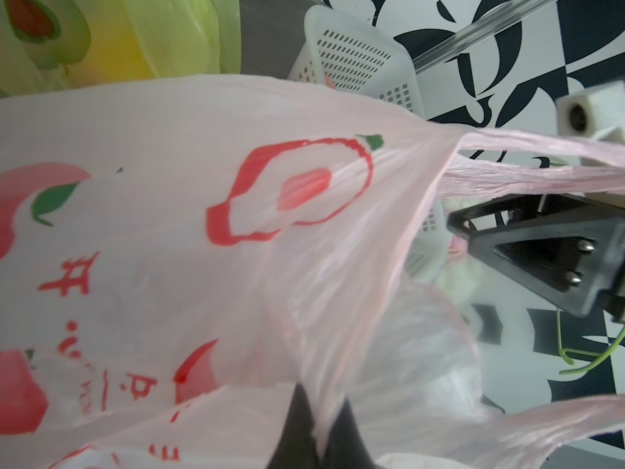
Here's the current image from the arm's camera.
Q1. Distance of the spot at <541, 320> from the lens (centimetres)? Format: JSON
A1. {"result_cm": 61.8}

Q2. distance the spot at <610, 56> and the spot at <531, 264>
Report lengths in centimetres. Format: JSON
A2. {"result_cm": 63.4}

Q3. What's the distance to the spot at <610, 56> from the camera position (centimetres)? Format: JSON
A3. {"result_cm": 49.0}

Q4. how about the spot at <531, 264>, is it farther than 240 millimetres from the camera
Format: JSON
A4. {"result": false}

